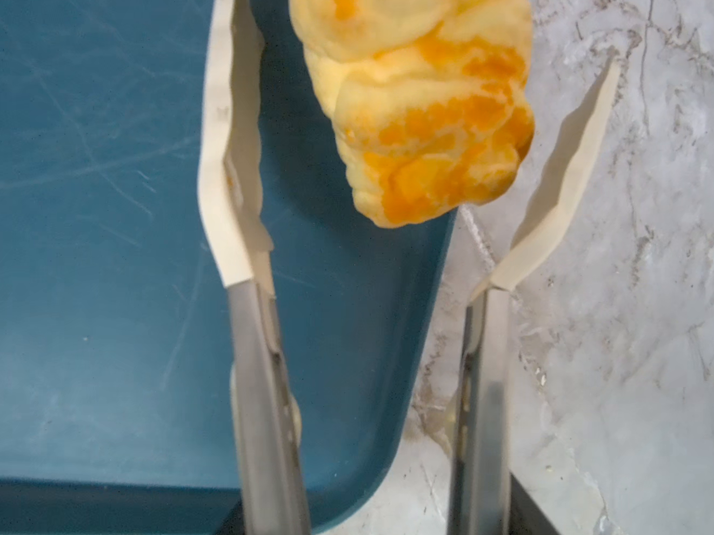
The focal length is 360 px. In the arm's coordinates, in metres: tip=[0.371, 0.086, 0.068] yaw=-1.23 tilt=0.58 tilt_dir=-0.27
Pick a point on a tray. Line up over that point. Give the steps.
Tray: pixel (42, 236)
Going straight down, the gripper lands at: (336, 416)
Offset right in the picture ≈ -0.085 m
Offset up in the picture ≈ 0.061 m
Picture right, in the arm's axes = (cos(yaw), sin(yaw)) = (cos(-1.23), sin(-1.23)) = (0.334, -0.942)
Picture up, in the arm's axes = (-sin(yaw), cos(yaw)) = (0.942, 0.334)
Move = offset right · picture right + offset up · picture up = -0.085 · (0.334, -0.942) + 0.061 · (0.942, 0.334) = (0.029, 0.100) m
New position = tip + move = (0.371, 0.086) + (0.029, 0.100) = (0.400, 0.186) m
Length of the move = √(0.029² + 0.100²) = 0.104 m
Lined up before moving (within 0.02 m)? 0.104 ≥ 0.02, so no
